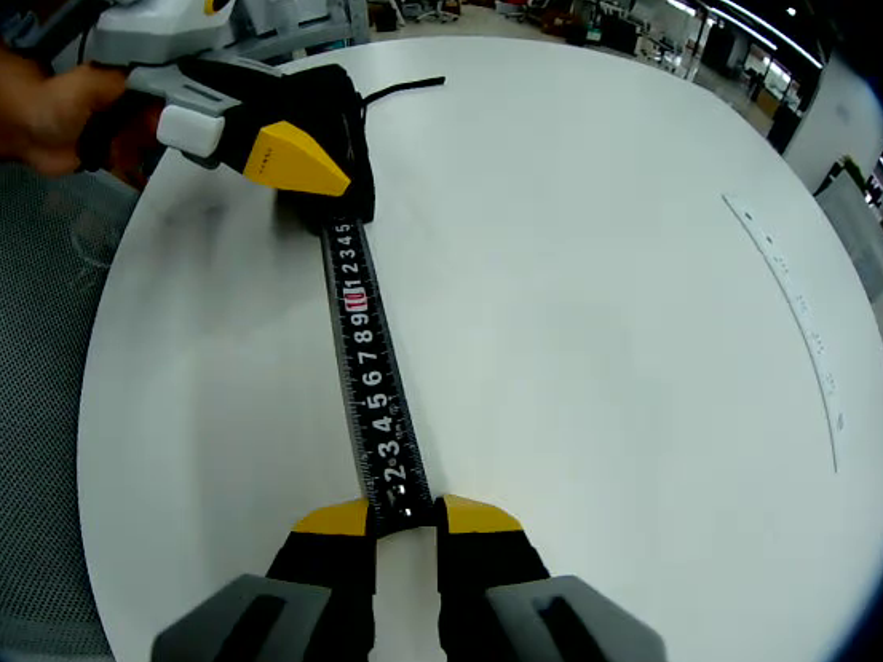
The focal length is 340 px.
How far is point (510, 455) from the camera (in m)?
0.13
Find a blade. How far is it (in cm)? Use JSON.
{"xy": [371, 364], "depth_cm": 13.3}
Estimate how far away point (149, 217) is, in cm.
22.0
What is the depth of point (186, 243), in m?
0.20
